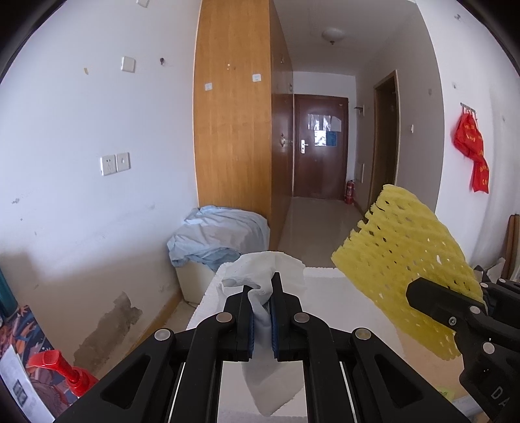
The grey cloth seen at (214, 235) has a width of 0.64 metres.
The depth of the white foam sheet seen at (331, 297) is 0.21 metres.
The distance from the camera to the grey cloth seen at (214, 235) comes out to 1.18 metres.
